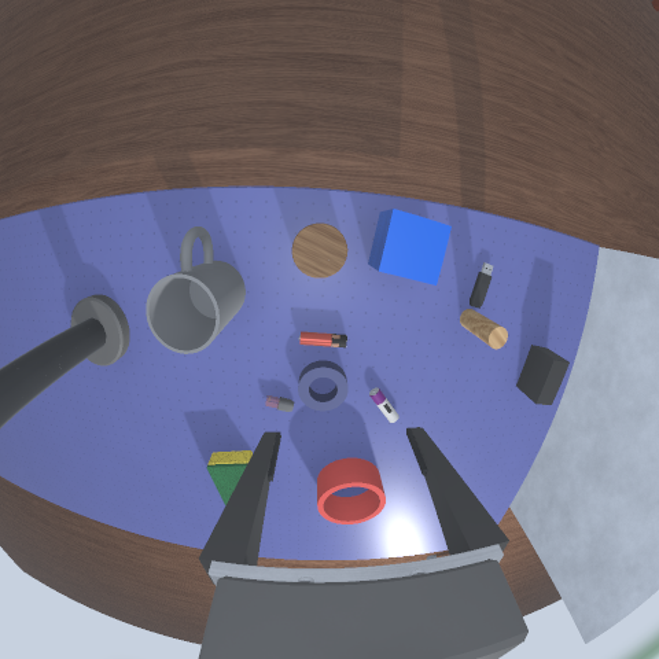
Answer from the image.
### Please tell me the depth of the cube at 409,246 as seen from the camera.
About 10.2 in from the camera.

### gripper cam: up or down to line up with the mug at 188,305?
Up, in the image.

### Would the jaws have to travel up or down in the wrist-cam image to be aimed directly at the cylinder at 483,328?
Nudge it up.

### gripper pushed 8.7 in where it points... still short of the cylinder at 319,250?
nope

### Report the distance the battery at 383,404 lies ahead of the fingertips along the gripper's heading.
I'd say 6.8 in.

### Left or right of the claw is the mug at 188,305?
Confirmed: left.

